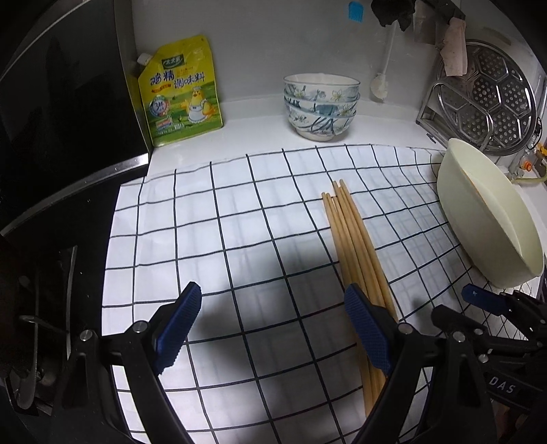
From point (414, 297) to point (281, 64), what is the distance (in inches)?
15.99

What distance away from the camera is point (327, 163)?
0.867ft

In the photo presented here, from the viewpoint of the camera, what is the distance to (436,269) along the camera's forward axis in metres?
0.189

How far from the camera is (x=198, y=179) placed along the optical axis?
0.235 meters

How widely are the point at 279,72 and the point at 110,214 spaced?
35.9 cm

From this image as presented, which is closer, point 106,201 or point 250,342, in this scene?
point 250,342

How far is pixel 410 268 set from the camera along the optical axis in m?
0.189

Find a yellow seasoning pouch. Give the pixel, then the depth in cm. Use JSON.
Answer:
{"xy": [182, 92], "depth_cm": 26.1}

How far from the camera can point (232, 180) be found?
23.8 centimetres

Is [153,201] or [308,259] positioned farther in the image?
[153,201]

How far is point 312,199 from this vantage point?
236 mm

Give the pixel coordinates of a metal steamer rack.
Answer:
(489, 102)

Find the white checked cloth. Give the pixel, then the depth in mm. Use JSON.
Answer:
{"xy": [239, 222], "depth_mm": 212}

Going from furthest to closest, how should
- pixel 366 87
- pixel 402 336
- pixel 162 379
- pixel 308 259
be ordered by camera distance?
1. pixel 366 87
2. pixel 308 259
3. pixel 162 379
4. pixel 402 336

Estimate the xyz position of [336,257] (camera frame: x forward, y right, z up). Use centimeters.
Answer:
(19.6, 6.1, -2.7)

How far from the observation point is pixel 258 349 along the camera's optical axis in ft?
0.475

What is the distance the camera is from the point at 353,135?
13.46 inches

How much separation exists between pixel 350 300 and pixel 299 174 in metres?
0.183

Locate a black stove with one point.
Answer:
(51, 136)

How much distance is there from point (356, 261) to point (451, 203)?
0.599 ft

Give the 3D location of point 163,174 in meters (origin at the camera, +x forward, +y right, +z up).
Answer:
(0.237, -0.140, 0.071)
